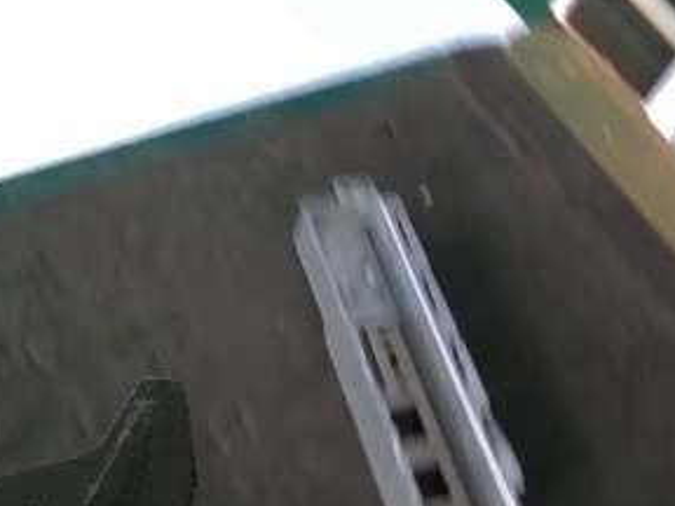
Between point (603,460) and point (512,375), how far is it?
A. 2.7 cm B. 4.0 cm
B

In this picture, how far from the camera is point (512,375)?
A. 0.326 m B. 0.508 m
A

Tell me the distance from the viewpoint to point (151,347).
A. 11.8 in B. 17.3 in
A

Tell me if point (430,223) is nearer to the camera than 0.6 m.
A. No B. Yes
B

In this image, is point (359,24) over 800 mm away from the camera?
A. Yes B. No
B

